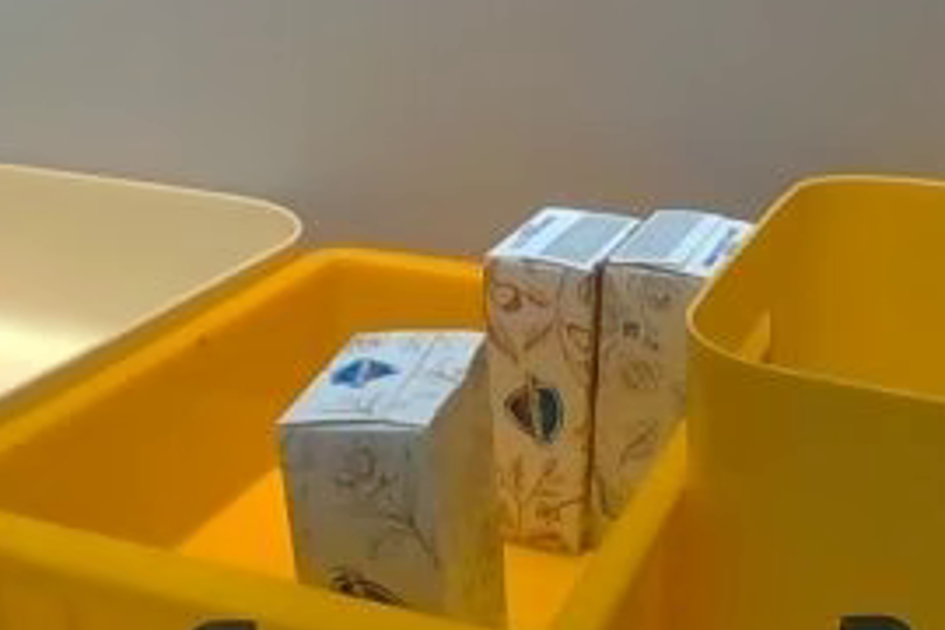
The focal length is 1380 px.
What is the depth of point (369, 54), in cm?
53.1
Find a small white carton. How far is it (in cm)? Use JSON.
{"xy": [652, 274], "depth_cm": 41.2}
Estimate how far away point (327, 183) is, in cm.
55.8
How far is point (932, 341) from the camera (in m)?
0.472
